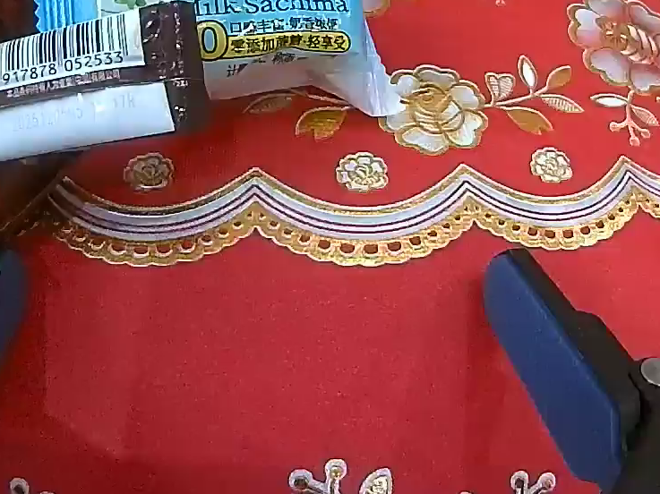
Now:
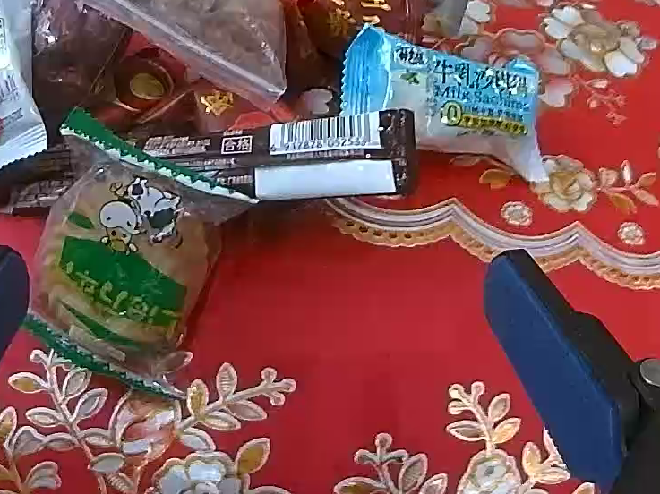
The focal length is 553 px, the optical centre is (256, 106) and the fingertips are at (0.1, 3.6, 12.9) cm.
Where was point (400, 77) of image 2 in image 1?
[115, 0]
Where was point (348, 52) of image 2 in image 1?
out of view
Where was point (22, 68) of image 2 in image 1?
out of view
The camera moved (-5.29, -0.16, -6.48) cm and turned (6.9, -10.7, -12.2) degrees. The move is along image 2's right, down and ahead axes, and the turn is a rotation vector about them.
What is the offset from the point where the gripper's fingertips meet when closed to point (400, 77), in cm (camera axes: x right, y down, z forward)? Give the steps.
In image 1: (115, 0)
Lens distortion: small
With the camera's turn undone = (115, 0) rotated by (-6.9, 10.7, 12.2) degrees = (239, 54)
Parallax in x = 239 − 400 = -161 px
Pixels from centre = 239 − 256 = -17 px
Depth = (focal length × move right − pixels from centre × move ahead) ÷ parallax = (553 × (-5.29) − (-17) × (-6.48)) ÷ (-161) = (-2925.37 − 110.16) ÷ (-161) = -3035.53 ÷ (-161) = 18.9 cm
Right of the camera ≈ 5.1 cm
Down from the camera ≈ -1.0 cm
Offset = (right, down, depth) − fingertips = (5.1, -1.0, 18.9) − (0.1, 3.6, 12.9) = (5.0, -4.6, 6.0) cm
Between the fingers? no
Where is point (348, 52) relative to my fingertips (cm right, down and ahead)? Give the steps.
In image 1: out of view, so can't triangulate
Estimated depth ≈ 18.9 cm
Right of the camera = (x − centre x) × depth ÷ focal length = (348 − 256) × 18.9 ÷ 553 = 3.1 cm
Down from the camera = (y − centre y) × depth ÷ focal length = (52 − 106) × 18.9 ÷ 553 = -1.8 cm
Offset = (right, down, depth) − fingertips = (3.1, -1.8, 18.9) − (0.1, 3.6, 12.9) = (3.0, -5.4, 6.0) cm
Between the fingers? no
